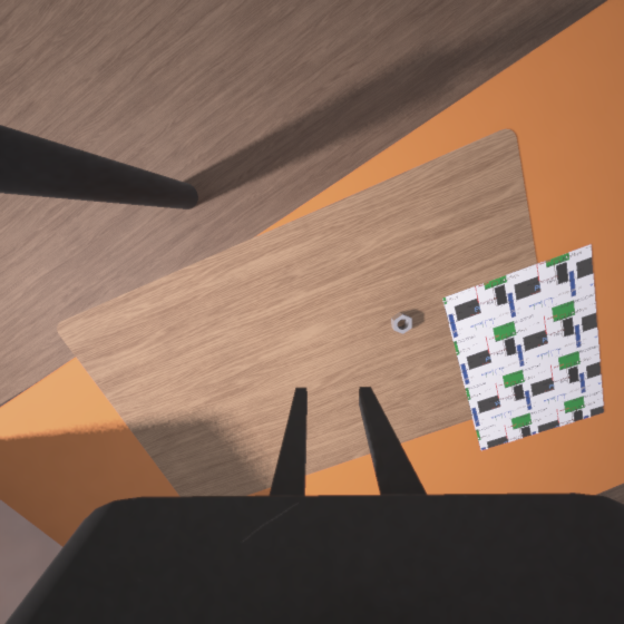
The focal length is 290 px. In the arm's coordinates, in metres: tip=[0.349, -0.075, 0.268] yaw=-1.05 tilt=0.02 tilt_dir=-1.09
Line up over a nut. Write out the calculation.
Nut: pixel (405, 325)
Spot straight below the gripper: (315, 285)
Gap right in the picture ~ 0.130 m
Gap up in the picture ~ -0.061 m
Picture right, in the arm's axes = (cos(yaw), sin(yaw)) = (cos(-1.05), sin(-1.05)) = (0.498, -0.867)
Picture up, in the arm's axes = (-sin(yaw), cos(yaw)) = (0.867, 0.498)
Move = gap right * picture right + gap up * picture up = 0.130 * (0.498, -0.867) + (-0.061) * (0.867, 0.498) = (0.012, -0.143) m
New position = tip + move = (0.349, -0.075) + (0.012, -0.143) = (0.361, -0.218) m
Length of the move = sqrt(0.012**2 + (-0.143)**2) = 0.144 m
Lined up to begin with (within 0.02 m)? 0.144 >= 0.02, so no
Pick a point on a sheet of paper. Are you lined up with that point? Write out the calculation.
Sheet of paper: pixel (529, 349)
Spot straight below the gripper: (315, 285)
Gap right in the picture ~ 0.330 m
Gap up in the picture ~ -0.105 m
Picture right, in the arm's axes = (cos(yaw), sin(yaw)) = (cos(-1.05), sin(-1.05)) = (0.498, -0.867)
Picture up, in the arm's axes = (-sin(yaw), cos(yaw)) = (0.867, 0.498)
Move = gap right * picture right + gap up * picture up = 0.330 * (0.498, -0.867) + (-0.105) * (0.867, 0.498) = (0.073, -0.338) m
New position = tip + move = (0.349, -0.075) + (0.073, -0.338) = (0.422, -0.413) m
Length of the move = sqrt(0.073**2 + (-0.338)**2) = 0.346 m
Lined up (within 0.02 m)? 0.346 >= 0.02, so no
